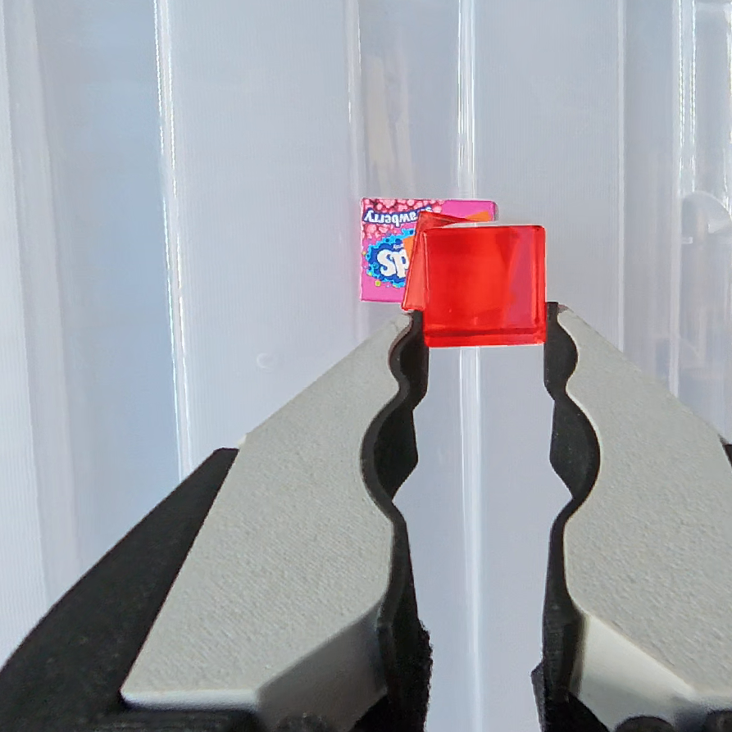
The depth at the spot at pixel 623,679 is 6.3cm.
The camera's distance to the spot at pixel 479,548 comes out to 23.3cm.
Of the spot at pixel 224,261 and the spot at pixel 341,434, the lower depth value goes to the spot at pixel 341,434.
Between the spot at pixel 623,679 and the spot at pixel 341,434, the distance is 5.1cm.
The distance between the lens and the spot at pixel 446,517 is 23.2cm.
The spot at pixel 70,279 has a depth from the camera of 21.8cm.
